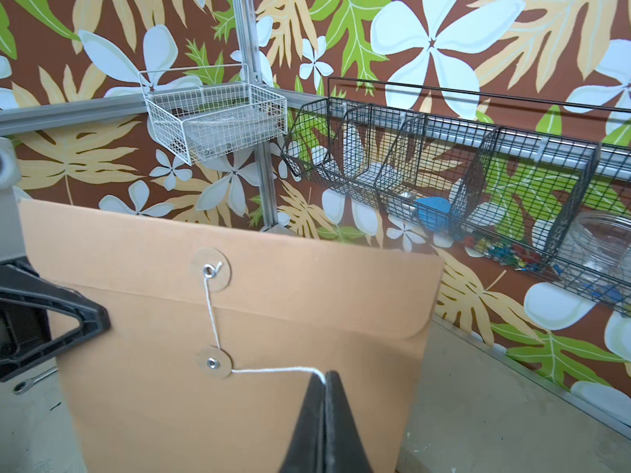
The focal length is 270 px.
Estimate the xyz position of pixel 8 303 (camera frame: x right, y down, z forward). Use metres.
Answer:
(-0.185, 0.038, 0.165)

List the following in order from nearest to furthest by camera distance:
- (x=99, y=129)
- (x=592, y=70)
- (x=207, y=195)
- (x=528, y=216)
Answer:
1. (x=592, y=70)
2. (x=528, y=216)
3. (x=99, y=129)
4. (x=207, y=195)

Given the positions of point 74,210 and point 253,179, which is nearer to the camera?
point 74,210

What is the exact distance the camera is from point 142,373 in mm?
174

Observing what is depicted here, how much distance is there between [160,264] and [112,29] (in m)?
0.59

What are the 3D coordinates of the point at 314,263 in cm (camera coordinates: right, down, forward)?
(0.0, 1.2, 13.1)

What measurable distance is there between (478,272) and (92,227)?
1.941 feet

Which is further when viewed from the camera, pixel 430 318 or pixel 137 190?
pixel 137 190

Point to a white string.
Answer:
(274, 370)

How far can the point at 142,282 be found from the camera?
0.501 ft

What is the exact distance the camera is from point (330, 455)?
62 millimetres

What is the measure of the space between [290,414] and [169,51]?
69.8 cm

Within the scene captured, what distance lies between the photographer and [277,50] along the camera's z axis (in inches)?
25.47

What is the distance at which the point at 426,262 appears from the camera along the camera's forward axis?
0.12 meters

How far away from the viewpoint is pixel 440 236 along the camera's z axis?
1.812 ft

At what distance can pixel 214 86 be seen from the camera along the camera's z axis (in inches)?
26.12

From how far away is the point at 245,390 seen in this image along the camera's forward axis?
16.2cm

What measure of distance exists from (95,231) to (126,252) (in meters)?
0.02
